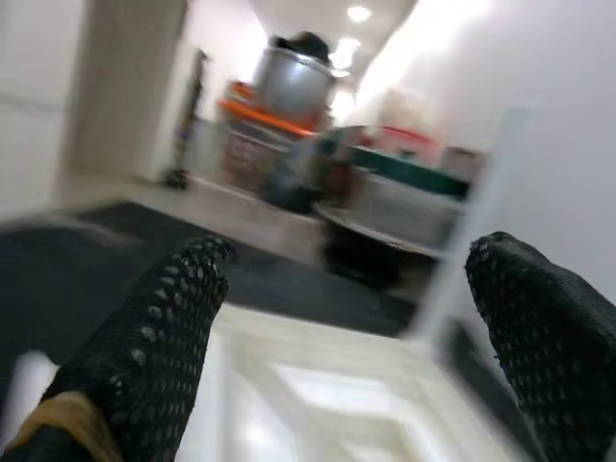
The surface at (151, 339) sits 0.061 m from the camera.
Seen from the camera, the surface at (202, 279) lies at a depth of 0.080 m.
The surface at (557, 278) and the surface at (151, 339) sit about 0.072 m from each other.
The estimated depth of the surface at (568, 397) from the camera is 0.064 m.
The surface at (543, 287) is at a depth of 0.071 m.
The distance from the camera to the surface at (557, 278) is 0.071 m.
The Euclidean distance from the surface at (543, 287) to the surface at (476, 291) measures 0.020 m.
Of the surface at (180, 355) and the surface at (476, 291), the one farther from the camera is the surface at (476, 291).
